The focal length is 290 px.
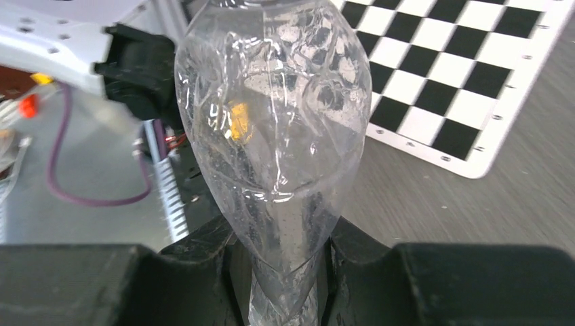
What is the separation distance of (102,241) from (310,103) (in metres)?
0.473

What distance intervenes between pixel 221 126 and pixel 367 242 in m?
0.051

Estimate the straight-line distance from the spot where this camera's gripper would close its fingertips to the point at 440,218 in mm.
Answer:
210

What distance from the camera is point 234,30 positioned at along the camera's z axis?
0.254 feet

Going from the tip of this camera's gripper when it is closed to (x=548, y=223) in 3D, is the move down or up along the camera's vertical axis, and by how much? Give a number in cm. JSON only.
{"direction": "down", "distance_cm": 3.6}

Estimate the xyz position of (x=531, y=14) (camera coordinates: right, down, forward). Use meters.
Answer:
(0.260, -0.160, 0.312)

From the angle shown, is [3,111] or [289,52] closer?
[289,52]

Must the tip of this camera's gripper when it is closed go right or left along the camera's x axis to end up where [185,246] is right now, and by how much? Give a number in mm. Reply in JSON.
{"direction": "left", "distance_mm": 25}

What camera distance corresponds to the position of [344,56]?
0.081 metres

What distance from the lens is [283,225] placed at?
8.2 cm

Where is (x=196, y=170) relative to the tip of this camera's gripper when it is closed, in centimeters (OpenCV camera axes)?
(-12.3, -0.8, 25.1)

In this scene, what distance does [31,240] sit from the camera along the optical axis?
488mm

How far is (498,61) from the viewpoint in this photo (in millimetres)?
310

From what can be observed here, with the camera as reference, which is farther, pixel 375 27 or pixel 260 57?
pixel 375 27

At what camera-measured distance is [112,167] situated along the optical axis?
0.472 meters

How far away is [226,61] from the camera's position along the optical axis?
0.078 metres

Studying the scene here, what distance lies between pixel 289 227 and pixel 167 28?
0.570m

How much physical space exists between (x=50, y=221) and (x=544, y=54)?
717 millimetres

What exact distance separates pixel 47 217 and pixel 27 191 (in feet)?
0.302

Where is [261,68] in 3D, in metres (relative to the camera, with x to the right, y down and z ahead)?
(-0.007, -0.025, 0.077)

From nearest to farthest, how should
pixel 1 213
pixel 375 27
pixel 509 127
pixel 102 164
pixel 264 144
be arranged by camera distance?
pixel 264 144 → pixel 509 127 → pixel 375 27 → pixel 102 164 → pixel 1 213

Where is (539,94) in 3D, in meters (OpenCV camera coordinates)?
(0.249, -0.069, 0.288)

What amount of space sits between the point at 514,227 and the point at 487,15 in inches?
9.25

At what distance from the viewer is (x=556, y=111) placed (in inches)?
11.00

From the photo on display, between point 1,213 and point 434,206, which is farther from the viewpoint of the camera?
point 1,213

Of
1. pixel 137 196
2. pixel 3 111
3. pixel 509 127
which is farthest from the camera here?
pixel 3 111

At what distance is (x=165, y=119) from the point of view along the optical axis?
1.241ft
